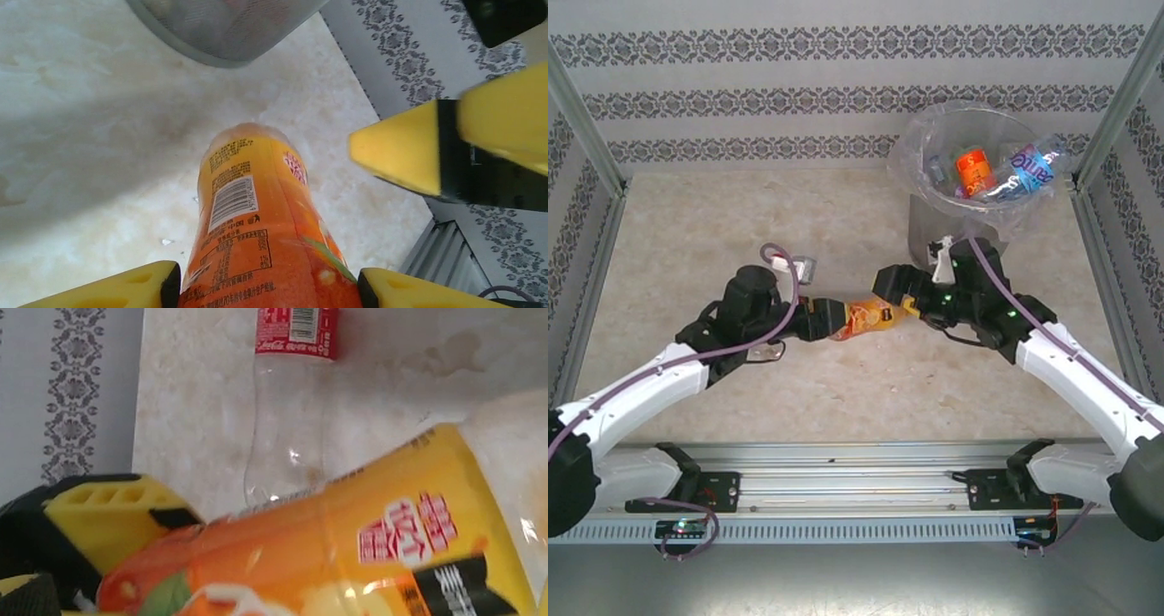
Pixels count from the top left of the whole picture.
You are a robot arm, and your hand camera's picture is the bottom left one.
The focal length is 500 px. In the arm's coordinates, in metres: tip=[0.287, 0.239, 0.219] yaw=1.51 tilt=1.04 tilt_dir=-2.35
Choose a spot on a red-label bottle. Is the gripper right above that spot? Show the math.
Red-label bottle: at (295, 345)
Going straight down, the gripper lands at: (449, 571)
Error right in the image ≈ -0.188 m
Error up in the image ≈ 0.119 m
Image right, in the arm's axes = (cos(yaw), sin(yaw)) = (cos(1.51), sin(1.51)) = (0.061, 0.998)
Image up, in the arm's axes = (-sin(yaw), cos(yaw)) = (-0.998, 0.061)
Move = error right * image right + error up * image up = -0.188 * (0.061, 0.998) + 0.119 * (-0.998, 0.061) = (-0.130, -0.180) m
New position = tip + move = (0.287, 0.239) + (-0.130, -0.180) = (0.157, 0.059) m
Distance to move = sqrt((-0.130)^2 + (-0.180)^2) = 0.222 m
Lined up (within 0.02 m)? 0.222 >= 0.02, so no
